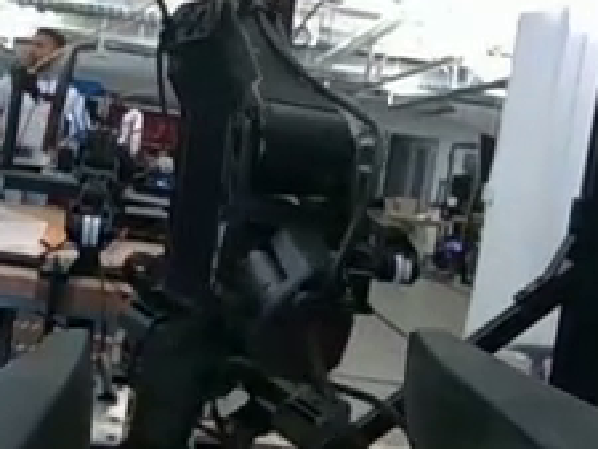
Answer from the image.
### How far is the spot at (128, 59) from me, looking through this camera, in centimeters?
504.2 cm.

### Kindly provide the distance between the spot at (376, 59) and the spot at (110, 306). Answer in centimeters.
359.6 cm.

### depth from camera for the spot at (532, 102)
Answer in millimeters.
4528 mm.

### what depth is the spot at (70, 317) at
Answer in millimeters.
1790 mm.

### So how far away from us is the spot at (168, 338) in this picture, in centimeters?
70.4 cm.

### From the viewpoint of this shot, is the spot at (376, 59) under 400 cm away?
Nope.

